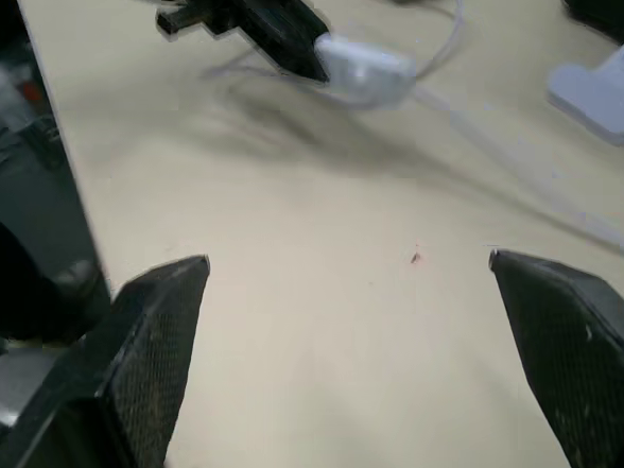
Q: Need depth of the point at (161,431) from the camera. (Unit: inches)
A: 2.8 inches
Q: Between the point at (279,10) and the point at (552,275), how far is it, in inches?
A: 8.7 inches
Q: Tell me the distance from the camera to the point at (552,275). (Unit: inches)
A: 3.1 inches
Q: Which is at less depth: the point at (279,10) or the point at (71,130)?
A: the point at (279,10)
